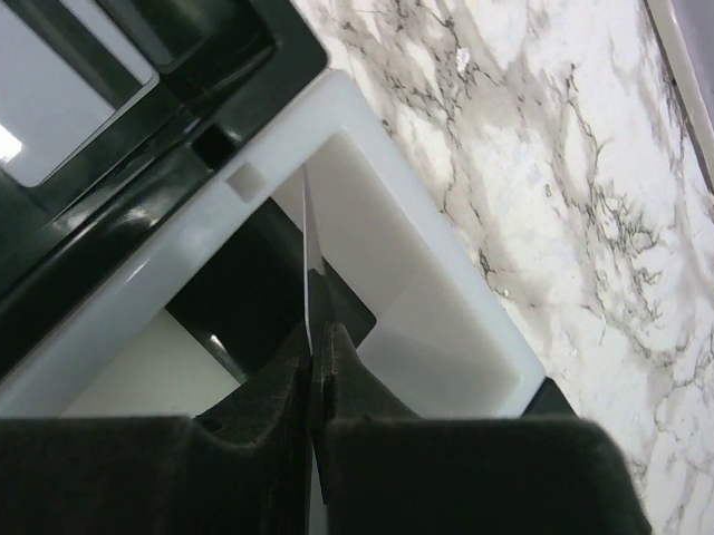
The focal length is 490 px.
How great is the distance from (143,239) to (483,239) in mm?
192

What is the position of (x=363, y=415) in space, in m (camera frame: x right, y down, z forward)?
(0.001, 0.024, 0.079)

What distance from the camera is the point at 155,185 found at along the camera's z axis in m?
0.092

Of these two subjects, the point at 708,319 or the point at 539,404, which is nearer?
the point at 539,404

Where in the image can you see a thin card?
[309, 240]

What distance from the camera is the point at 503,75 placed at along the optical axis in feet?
0.802

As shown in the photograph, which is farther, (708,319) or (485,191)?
(708,319)

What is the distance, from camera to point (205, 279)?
0.172 m

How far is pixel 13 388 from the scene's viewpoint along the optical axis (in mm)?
83

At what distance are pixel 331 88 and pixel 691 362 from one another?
41.3 cm

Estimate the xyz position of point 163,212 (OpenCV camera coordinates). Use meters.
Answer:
(-0.038, -0.011, 0.093)

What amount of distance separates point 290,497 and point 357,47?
181 mm

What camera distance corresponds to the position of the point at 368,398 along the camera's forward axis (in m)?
0.086

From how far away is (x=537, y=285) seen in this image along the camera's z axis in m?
0.278

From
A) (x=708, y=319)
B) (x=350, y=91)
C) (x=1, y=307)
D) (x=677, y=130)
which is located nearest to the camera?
(x=1, y=307)

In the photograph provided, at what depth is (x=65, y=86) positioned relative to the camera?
143 millimetres

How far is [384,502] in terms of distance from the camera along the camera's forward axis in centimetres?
3.0

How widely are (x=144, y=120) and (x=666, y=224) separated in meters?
0.346
